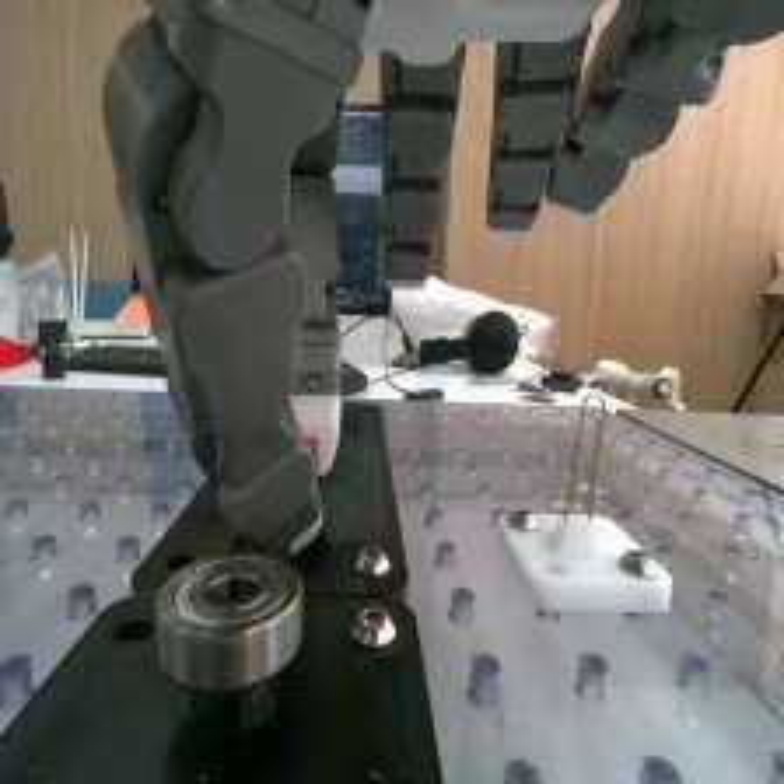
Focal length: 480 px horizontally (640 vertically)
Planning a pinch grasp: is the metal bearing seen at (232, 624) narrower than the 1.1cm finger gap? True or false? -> False
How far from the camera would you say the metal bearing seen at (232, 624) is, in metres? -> 0.073m
